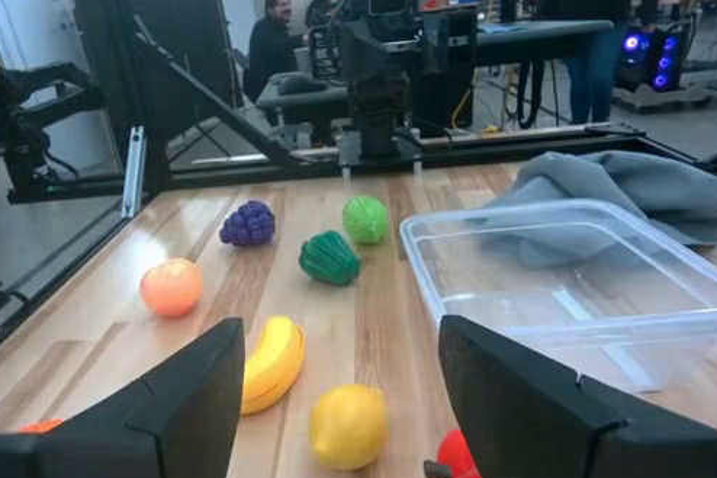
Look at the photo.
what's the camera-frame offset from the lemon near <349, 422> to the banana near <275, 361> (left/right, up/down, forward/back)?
42 millimetres to the left / 18 millimetres up / 64 millimetres forward

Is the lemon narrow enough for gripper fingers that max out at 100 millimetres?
yes

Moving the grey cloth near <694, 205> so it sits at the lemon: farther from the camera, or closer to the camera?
closer

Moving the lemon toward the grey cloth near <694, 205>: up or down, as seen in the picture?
up

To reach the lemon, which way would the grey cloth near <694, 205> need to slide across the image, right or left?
left

